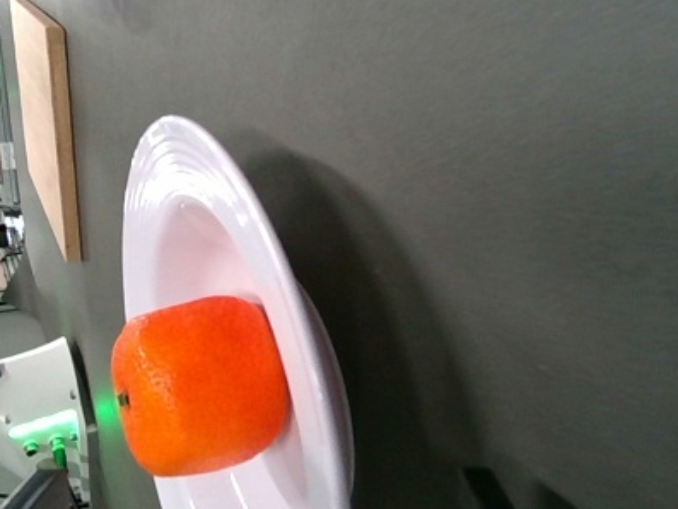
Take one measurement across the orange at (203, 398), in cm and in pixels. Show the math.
True span ≈ 6.0 cm
Endpoints: (180, 305), (221, 469)
Span in pixels = √((221 - 180)² + (469 - 305)²) = 169 px
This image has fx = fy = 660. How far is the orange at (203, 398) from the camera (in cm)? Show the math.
Distance from the camera = focal length × true span / span in pixels = 660 × 6.0 / 169 = 23.4 cm
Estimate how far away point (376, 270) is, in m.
0.182
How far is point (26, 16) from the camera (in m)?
0.708
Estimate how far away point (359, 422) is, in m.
0.202
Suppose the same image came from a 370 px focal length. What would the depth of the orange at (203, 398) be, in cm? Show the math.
Distance from the camera = focal length × true span / span in pixels = 370 × 6.0 / 169 = 13.1 cm
